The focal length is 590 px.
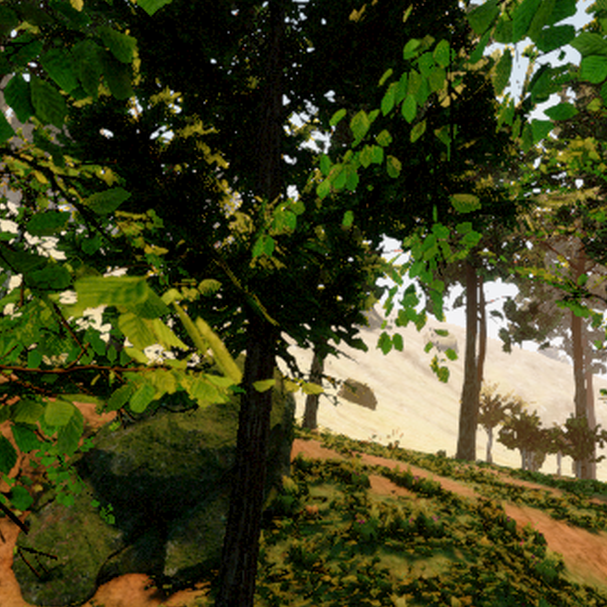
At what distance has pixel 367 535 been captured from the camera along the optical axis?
1112 centimetres

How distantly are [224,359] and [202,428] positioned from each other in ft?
38.8

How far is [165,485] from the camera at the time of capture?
1109cm

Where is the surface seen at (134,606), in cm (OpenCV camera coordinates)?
(-271, 476, 964)

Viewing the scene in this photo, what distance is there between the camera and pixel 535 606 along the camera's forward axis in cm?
1040

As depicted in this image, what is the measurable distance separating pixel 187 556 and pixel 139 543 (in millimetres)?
928

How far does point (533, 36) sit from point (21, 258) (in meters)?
2.23

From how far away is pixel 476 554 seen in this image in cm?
1118

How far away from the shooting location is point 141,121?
426 centimetres

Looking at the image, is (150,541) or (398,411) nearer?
(150,541)

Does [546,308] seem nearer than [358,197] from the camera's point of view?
No

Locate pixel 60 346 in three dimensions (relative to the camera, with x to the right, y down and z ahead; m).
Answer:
(-0.71, 0.12, 1.71)

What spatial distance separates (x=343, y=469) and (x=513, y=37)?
12.4 metres

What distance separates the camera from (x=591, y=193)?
7.37m

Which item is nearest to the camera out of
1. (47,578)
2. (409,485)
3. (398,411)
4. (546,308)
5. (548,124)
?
(548,124)

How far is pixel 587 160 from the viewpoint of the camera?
13379 millimetres

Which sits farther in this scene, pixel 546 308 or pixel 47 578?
pixel 546 308

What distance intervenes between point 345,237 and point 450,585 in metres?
6.05

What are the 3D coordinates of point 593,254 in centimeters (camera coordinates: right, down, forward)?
(1105, -197, 2317)

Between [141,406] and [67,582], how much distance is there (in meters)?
9.89

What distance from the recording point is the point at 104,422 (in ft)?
43.7

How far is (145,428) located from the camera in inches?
482

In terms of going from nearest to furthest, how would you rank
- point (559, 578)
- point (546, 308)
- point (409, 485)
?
point (559, 578) < point (409, 485) < point (546, 308)
